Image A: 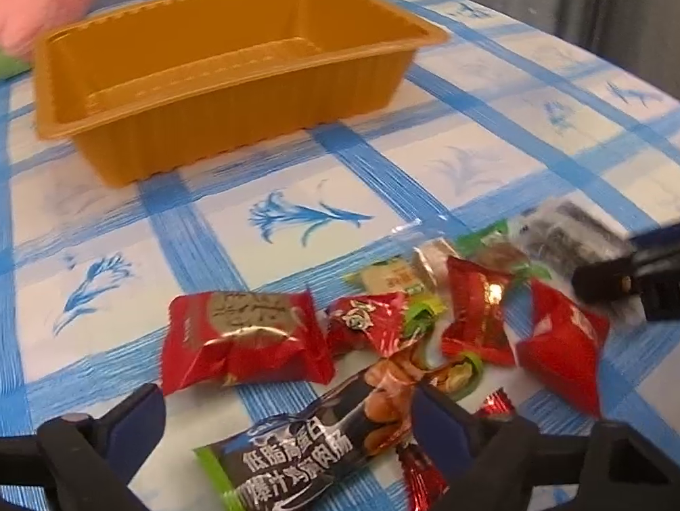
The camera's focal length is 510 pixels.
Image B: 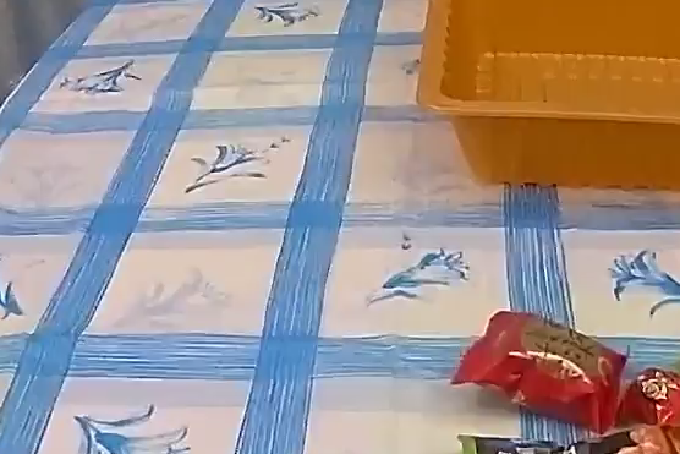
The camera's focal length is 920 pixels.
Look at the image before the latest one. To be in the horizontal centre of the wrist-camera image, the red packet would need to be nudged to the right.
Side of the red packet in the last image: right.
